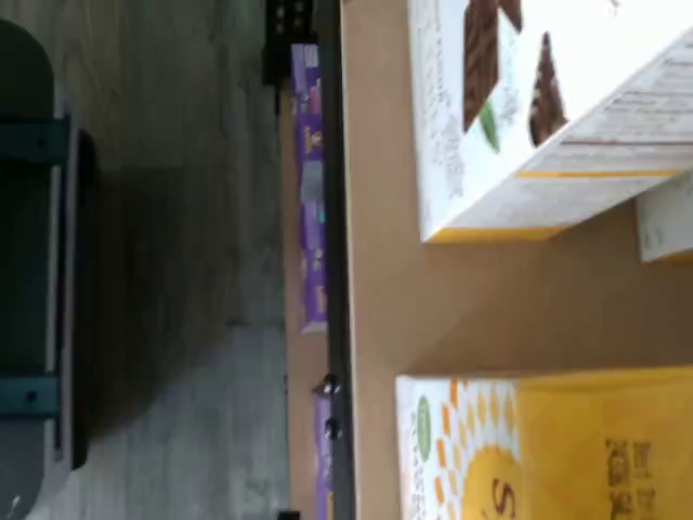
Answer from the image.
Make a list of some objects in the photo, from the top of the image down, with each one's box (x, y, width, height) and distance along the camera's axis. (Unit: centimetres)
- yellow and white box: [408, 0, 285, 243]; 15.1 cm
- dark grey plastic cart: [0, 21, 96, 498]; 63.0 cm
- purple box: [291, 44, 36, 289]; 74.7 cm
- yellow and white box: [637, 171, 56, 91]; 25.8 cm
- white cardboard box: [396, 376, 124, 144]; 17.8 cm
- purple box: [314, 393, 20, 127]; 68.5 cm

